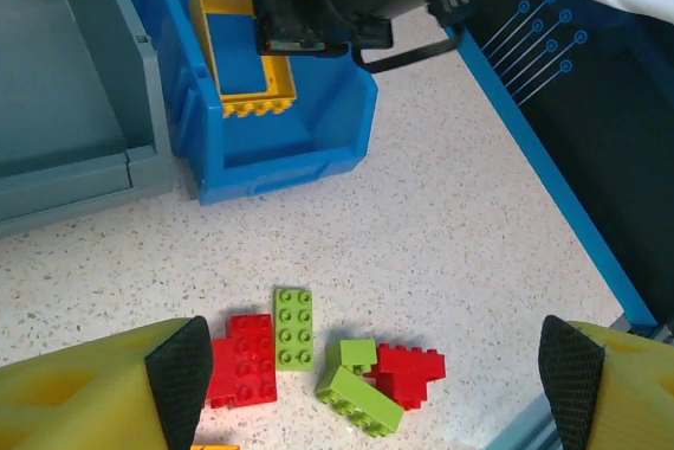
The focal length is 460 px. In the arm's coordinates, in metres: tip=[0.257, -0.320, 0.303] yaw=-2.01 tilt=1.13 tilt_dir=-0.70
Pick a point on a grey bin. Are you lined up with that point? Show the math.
Grey bin: at (79, 128)
Spot straight below the gripper: (166, 436)
Offset right in the picture ≈ -0.122 m
Offset up in the picture ≈ 0.215 m
Picture right, in the arm's axes = (cos(yaw), sin(yaw)) = (cos(-2.01), sin(-2.01)) = (-0.425, -0.905)
Picture up, in the arm's axes = (-sin(yaw), cos(yaw)) = (0.905, -0.425)
Move = offset right · picture right + offset up · picture up = -0.122 · (-0.425, -0.905) + 0.215 · (0.905, -0.425) = (0.246, 0.019) m
New position = tip + move = (0.257, -0.320) + (0.246, 0.019) = (0.503, -0.301) m
Distance to move = √(0.246² + 0.019²) = 0.247 m
Lined up (within 0.02 m)? 0.247 ≥ 0.02, so no
